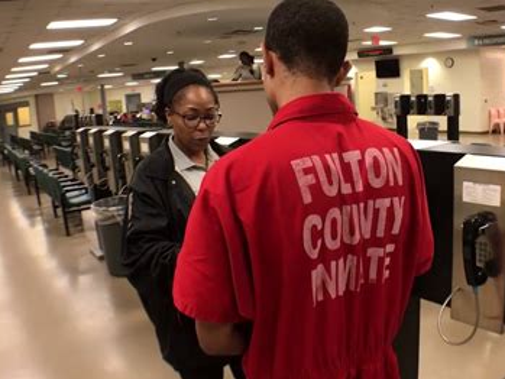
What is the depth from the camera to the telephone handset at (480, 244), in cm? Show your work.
Edges: (478, 212), (481, 285)
Real span across the view ≈ 26.2 cm
Span in the image = √((481 - 478)² + (285 - 212)²) = 73 px
Focal length ≈ 570 px
Distance from the camera = focal length · real span / span in the image = 570 · 26.2 / 73 = 204.6 cm
